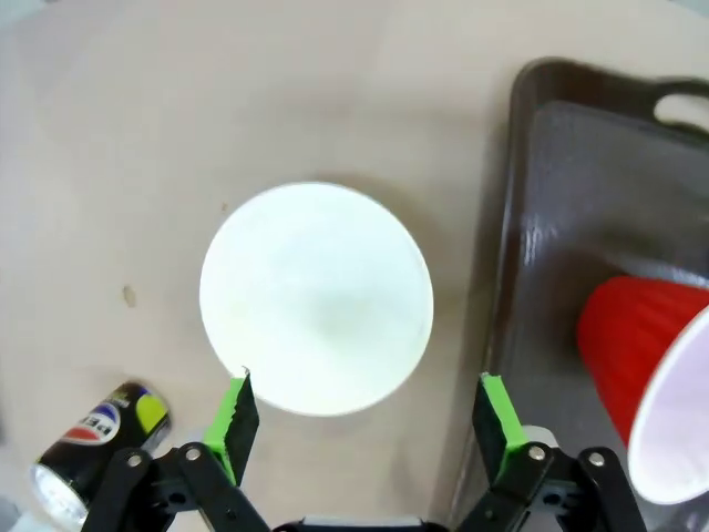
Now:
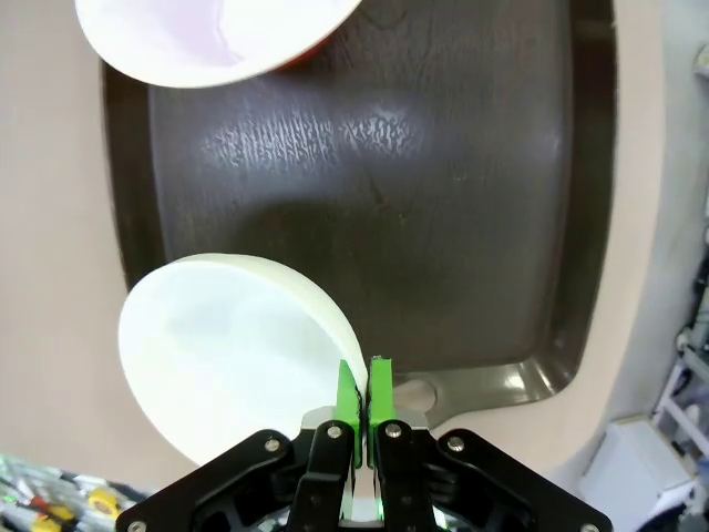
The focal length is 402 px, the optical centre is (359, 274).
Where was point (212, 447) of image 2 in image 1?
out of view
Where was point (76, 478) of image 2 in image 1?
out of view
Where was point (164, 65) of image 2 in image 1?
[656, 482]
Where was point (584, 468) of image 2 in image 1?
out of view
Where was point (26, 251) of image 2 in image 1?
[298, 460]
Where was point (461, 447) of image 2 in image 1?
on the gripper
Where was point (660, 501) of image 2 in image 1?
out of view
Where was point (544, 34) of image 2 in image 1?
out of view
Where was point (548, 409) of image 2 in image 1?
out of view
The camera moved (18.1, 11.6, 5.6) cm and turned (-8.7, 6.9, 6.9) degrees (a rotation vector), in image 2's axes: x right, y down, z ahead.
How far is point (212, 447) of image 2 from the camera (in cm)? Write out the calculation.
In image 1: out of view, so can't triangulate
Depth by eye ≈ 16.7 cm
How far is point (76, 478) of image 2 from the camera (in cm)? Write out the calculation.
In image 1: out of view, so can't triangulate
Depth by eye ≈ 51.4 cm
